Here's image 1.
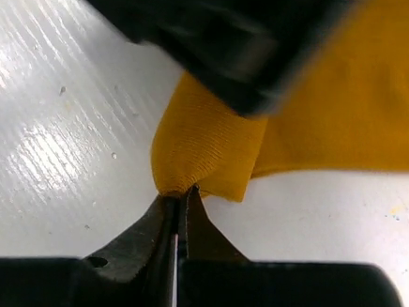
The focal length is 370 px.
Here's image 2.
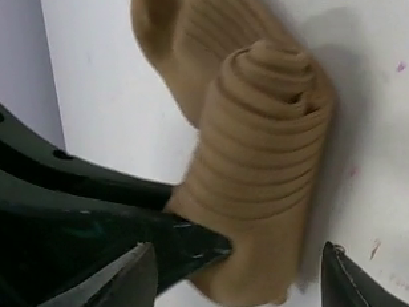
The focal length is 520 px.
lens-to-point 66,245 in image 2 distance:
0.203 metres
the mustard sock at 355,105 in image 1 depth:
0.170 metres
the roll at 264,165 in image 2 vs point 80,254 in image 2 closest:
the roll at 264,165 in image 2
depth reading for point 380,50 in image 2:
0.155 metres
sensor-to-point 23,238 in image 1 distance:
0.159 metres
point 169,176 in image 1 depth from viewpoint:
0.141 metres
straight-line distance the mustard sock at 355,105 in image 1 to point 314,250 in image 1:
0.069 metres
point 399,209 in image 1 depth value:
0.176 metres
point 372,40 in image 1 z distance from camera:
0.171 metres
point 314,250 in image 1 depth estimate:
0.172 metres
